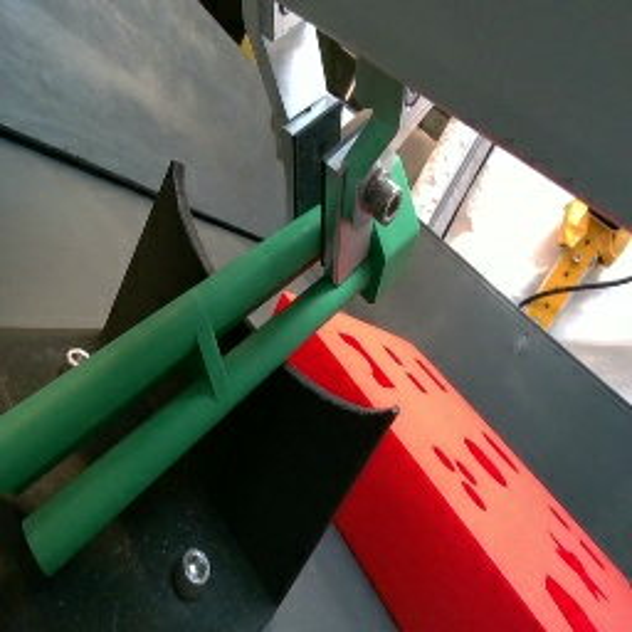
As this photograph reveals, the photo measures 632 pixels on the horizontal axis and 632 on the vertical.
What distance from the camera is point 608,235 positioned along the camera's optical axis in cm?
50.6

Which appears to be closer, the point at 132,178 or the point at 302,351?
the point at 302,351

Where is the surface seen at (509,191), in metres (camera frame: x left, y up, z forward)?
(-0.304, 0.141, 0.579)

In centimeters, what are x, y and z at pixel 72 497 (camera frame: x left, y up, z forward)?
(5.0, -2.9, 8.1)

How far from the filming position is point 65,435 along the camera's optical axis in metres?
0.078

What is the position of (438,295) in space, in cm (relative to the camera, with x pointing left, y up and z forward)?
(-17.9, 2.2, 53.3)

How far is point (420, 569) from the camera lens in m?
0.174

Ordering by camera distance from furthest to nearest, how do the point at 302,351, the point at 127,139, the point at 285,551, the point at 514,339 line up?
the point at 514,339 → the point at 127,139 → the point at 302,351 → the point at 285,551

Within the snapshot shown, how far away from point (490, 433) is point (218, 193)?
0.346 meters

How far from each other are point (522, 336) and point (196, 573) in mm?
489

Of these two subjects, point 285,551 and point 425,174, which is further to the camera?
point 425,174

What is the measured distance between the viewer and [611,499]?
1.426ft

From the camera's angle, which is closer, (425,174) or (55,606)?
(55,606)

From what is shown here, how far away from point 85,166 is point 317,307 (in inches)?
10.76

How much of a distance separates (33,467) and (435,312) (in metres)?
0.510

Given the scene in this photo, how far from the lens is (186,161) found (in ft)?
1.343

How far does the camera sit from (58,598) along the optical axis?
0.094m

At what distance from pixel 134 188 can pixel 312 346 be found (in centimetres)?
22.9

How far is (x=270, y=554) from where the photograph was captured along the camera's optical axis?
136 millimetres

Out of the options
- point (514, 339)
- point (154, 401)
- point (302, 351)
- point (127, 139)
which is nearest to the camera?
point (154, 401)

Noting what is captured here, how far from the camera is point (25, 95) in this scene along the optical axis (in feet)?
0.881

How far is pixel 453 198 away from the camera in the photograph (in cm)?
59.2

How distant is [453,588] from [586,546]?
195 mm
